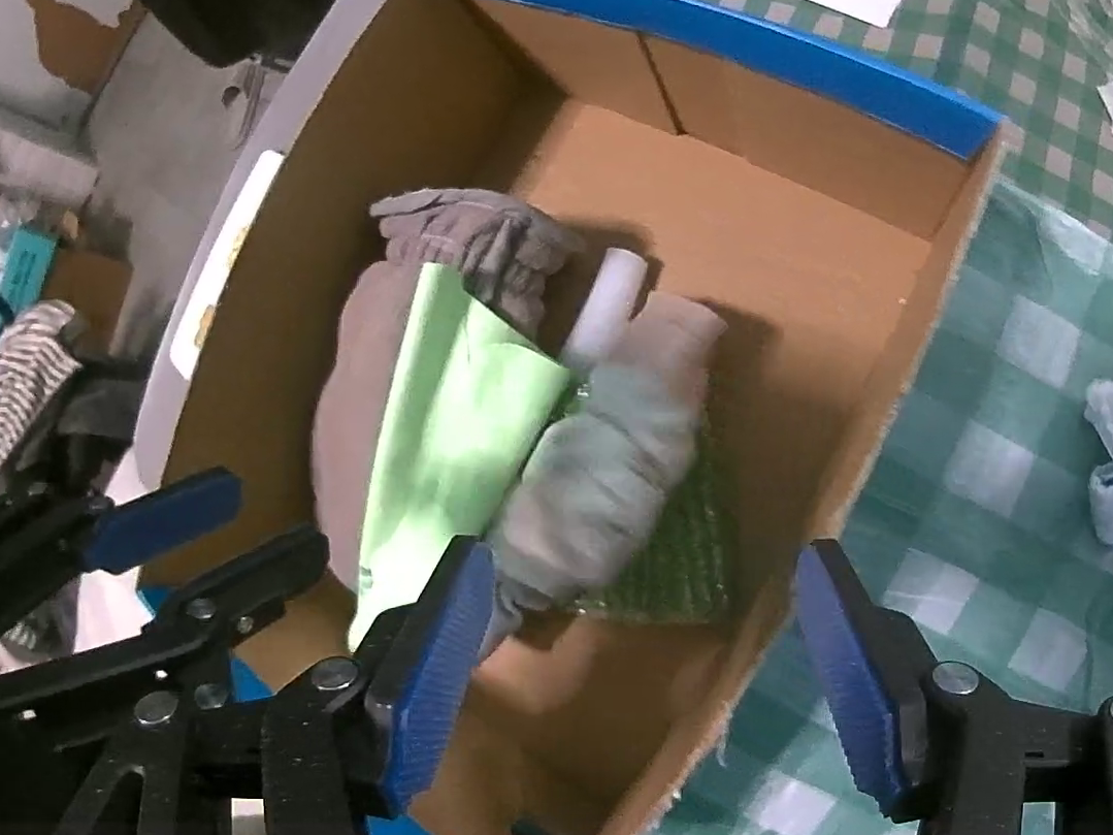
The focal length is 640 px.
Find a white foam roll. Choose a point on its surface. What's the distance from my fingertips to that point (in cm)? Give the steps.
Where the fingertips would meet: pixel (647, 567), depth ≈ 12.9 cm
White foam roll: pixel (612, 301), depth ≈ 26.5 cm
Ahead = object depth − fingertip depth = 26.5 − 12.9 = 13.6 cm
Right of the fingertips ≈ -1.4 cm
Down from the fingertips ≈ -7.4 cm
Total distance = √(ahead² + right² + down²) = √(13.6² + (-1.4)² + (-7.4)²) = 15.5 cm
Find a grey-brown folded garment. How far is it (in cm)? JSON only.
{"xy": [350, 365], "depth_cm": 24.3}
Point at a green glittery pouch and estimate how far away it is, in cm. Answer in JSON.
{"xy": [679, 550], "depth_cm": 25.1}
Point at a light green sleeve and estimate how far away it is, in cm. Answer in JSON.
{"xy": [453, 427], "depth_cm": 24.2}
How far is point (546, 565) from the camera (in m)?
0.219
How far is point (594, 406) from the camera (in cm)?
22.6
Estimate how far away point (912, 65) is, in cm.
57.1
